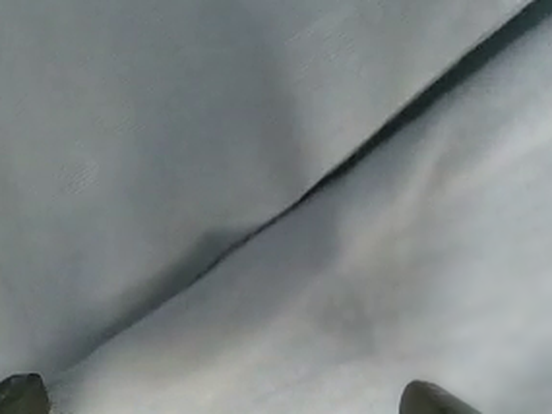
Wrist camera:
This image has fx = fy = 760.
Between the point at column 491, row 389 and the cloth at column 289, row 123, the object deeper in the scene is the point at column 491, row 389.
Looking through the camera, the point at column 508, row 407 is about 6.9 in away.
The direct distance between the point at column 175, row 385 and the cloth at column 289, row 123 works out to 2.8 in.
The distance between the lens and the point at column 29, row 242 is 5.8 in.
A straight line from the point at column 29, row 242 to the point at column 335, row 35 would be 2.8 in long.
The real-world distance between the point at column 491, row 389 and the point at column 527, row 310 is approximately 1.0 in.
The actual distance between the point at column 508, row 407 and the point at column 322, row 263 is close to 2.5 in.
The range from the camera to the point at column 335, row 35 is 5.0 in.
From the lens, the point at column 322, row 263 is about 6.0 in away.
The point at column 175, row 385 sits 6.7 in from the camera.
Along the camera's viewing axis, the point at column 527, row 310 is 6.3 in out.
